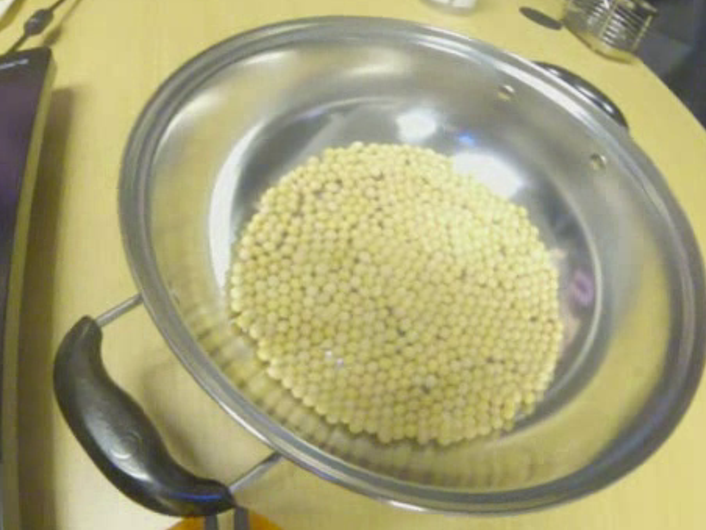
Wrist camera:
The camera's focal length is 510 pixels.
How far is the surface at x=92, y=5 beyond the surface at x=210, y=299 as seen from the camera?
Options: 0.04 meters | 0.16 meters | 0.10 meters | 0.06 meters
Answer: 0.16 meters
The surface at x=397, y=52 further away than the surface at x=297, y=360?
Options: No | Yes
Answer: Yes
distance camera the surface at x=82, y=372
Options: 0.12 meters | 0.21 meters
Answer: 0.12 meters
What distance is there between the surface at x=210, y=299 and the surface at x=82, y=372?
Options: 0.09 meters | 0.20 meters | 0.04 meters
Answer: 0.09 meters
